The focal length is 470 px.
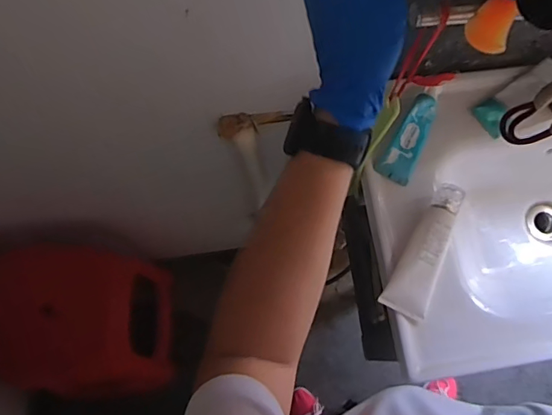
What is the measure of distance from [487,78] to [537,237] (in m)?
0.254

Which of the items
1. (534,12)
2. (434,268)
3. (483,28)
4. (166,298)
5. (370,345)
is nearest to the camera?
(534,12)

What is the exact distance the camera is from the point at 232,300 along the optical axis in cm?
35.1

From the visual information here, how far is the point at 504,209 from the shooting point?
2.373 feet

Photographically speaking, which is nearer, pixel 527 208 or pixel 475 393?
pixel 527 208

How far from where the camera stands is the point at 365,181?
625 millimetres

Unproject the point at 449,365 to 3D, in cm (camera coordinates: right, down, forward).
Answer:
(21.0, 19.1, 56.3)

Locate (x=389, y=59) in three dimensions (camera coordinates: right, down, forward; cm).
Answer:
(7.2, -9.4, 29.6)

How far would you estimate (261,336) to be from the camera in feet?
1.141

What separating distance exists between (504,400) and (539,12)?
132.7 cm

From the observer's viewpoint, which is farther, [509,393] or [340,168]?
[509,393]

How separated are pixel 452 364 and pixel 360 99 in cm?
40.3

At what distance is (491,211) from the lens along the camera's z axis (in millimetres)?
717

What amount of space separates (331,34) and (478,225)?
0.497 metres

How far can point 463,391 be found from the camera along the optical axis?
4.352 ft

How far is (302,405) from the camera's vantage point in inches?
50.37

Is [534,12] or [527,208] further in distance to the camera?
[527,208]

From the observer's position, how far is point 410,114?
622 millimetres

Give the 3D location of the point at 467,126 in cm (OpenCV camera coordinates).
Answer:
(28.6, -12.0, 69.2)

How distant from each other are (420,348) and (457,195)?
0.195 m

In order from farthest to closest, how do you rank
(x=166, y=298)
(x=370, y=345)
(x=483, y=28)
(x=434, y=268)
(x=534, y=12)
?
(x=166, y=298) → (x=370, y=345) → (x=434, y=268) → (x=483, y=28) → (x=534, y=12)

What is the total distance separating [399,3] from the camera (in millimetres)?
286

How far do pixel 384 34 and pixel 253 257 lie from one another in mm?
177
